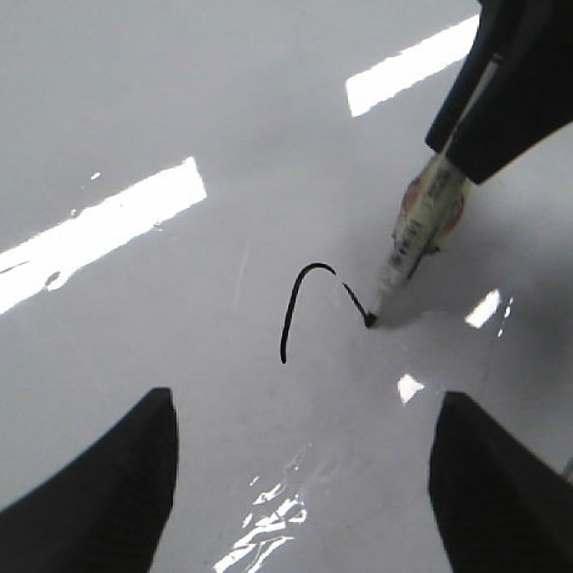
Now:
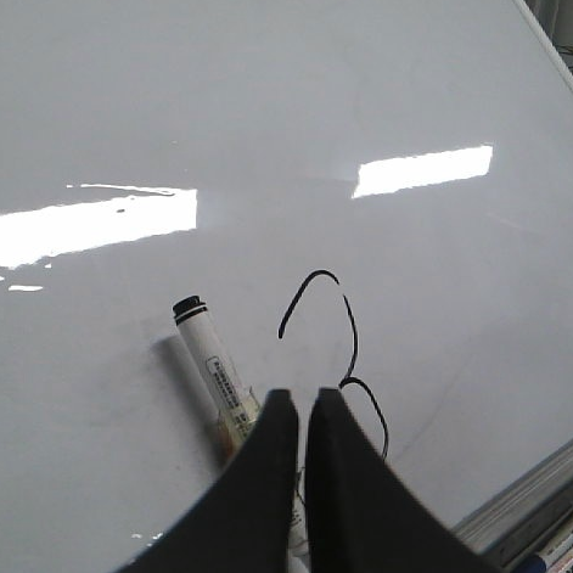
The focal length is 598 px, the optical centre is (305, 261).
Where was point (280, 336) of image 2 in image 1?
[283, 360]
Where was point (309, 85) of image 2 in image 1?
[238, 47]
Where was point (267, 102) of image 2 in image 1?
[193, 86]
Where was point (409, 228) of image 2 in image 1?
[399, 175]
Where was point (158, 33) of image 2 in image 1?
[39, 48]
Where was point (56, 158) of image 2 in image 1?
out of view
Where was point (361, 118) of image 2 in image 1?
[310, 64]
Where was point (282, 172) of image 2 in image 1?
[234, 163]
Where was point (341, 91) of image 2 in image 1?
[277, 41]
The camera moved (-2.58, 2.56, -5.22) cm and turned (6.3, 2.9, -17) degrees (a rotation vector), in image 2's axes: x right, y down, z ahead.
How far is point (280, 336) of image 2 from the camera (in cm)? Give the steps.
Same point in image 1: (283, 360)
Lens distortion: small
Without the rotation = (283, 360) rotated by (-6.3, -2.9, 17) degrees = (213, 413)
Shift in y = 413 - 336 = 77 px
Pixels from centre = 413 - 261 = 152 px
Depth = (focal length * move down - pixels from centre * move ahead) / shift = (598 * 2.56 - 152 * (-5.22)) / 77 = (1530.88 - (-793.44)) / 77 = 2324.32 / 77 = 30.2 cm
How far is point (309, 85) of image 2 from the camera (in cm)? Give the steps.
Same point in image 1: (238, 47)
Lens distortion: small
Without the rotation = (238, 47) rotated by (-6.3, -2.9, 17) degrees = (265, 103)
Shift in x = 265 - 309 = -44 px
Pixels from centre = 265 - 305 = -40 px
Depth = (focal length * move right - pixels from centre * move ahead) / shift = (598 * (-2.58) - (-40) * (-5.22)) / (-44) = (-1542.84 - 208.8) / (-44) = -1751.64 / (-44) = 39.8 cm
